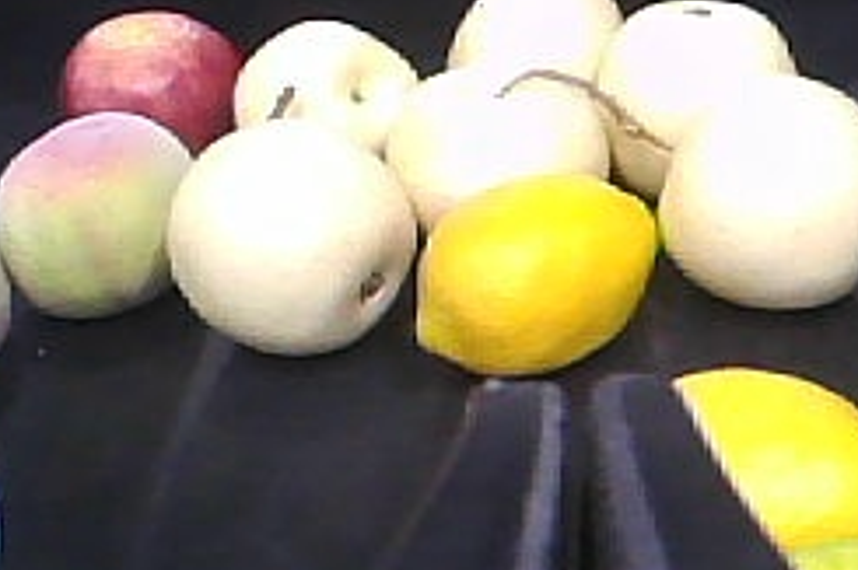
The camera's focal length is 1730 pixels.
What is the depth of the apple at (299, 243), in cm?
61.1
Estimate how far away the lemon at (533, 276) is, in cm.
59.2
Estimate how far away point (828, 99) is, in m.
0.60
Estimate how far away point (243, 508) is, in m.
0.55
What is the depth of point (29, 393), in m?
0.63
